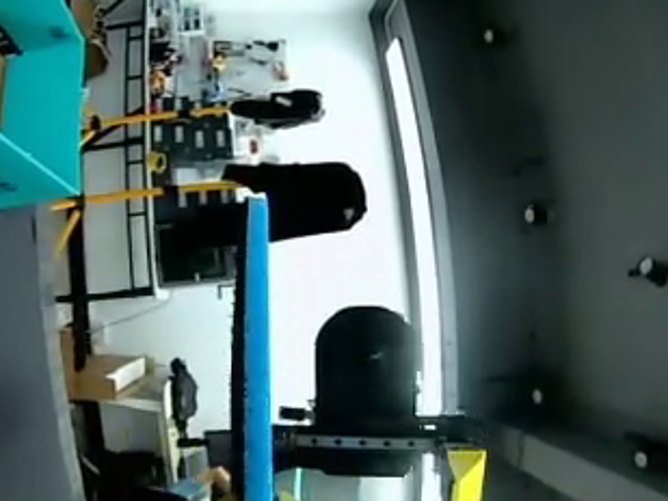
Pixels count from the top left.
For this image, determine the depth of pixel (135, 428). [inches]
Roughly 104.8 inches
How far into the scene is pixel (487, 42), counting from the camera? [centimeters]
Roughly 338.0 centimeters
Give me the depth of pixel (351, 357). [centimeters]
Roughly 28.2 centimeters
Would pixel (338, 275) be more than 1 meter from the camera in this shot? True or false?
True
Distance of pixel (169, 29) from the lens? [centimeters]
Roughly 288.7 centimeters
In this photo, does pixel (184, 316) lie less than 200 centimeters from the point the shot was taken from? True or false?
False
